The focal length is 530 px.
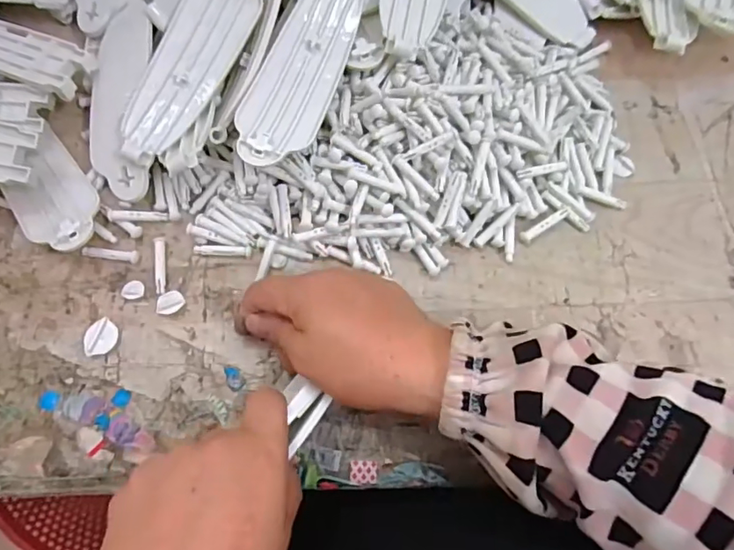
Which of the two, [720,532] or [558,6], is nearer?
[720,532]

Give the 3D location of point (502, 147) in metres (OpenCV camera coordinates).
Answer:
(0.092, -0.088, 0.364)

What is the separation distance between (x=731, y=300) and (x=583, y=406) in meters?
0.194

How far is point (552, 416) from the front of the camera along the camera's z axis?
23.4 centimetres

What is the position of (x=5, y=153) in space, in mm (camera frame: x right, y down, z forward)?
(-240, -81, 342)

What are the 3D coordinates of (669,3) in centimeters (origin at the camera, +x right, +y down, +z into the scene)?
(22.8, -20.5, 40.2)

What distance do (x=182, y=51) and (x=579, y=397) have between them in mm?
329

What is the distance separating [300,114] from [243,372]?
0.557 ft

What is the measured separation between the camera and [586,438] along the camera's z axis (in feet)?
0.753

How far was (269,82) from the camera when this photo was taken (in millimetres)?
344

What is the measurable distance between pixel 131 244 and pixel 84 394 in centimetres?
10.3

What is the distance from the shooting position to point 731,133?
400mm

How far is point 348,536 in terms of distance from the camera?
11.87 inches

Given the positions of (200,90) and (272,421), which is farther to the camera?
(200,90)

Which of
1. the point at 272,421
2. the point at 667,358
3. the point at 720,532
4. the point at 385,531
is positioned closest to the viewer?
the point at 720,532

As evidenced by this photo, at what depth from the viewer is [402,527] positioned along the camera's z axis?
30.6cm

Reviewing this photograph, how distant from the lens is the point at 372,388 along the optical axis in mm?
254

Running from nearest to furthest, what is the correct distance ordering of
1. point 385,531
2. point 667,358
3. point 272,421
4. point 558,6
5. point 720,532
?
point 720,532, point 272,421, point 385,531, point 667,358, point 558,6

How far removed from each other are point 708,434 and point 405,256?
0.645 feet

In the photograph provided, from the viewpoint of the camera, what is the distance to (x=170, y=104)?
1.165 feet

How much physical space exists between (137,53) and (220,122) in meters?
0.087

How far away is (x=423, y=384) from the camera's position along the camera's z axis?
251 millimetres

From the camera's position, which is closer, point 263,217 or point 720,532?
point 720,532
